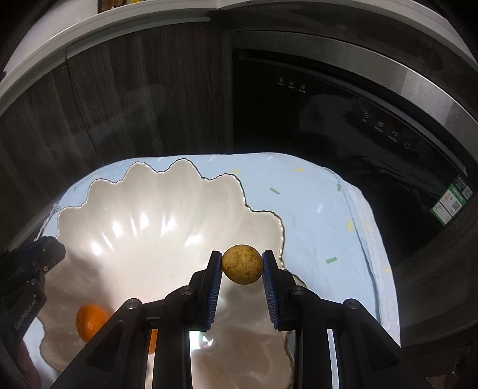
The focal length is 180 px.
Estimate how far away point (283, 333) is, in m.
0.10
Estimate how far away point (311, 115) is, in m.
0.31
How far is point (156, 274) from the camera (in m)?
0.18
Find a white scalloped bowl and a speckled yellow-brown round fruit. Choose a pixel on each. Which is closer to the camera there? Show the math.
White scalloped bowl: at (140, 235), depth ≈ 20.1 cm
Speckled yellow-brown round fruit: at (241, 264), depth ≈ 10.6 cm
Compare the depths: 10.6 < 20.1
Closer to the camera: speckled yellow-brown round fruit
